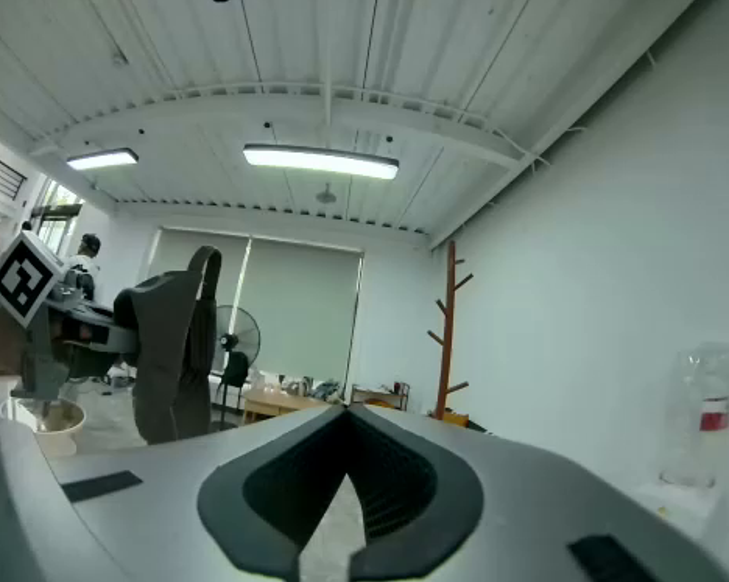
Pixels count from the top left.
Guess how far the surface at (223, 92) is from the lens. 1.265 m.
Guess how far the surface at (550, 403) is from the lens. 1.162 m.
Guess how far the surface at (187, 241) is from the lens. 3.071 m.
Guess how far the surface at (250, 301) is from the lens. 3.085 m.
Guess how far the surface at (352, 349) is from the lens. 3.027 m.
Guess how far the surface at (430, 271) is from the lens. 3.334 m.
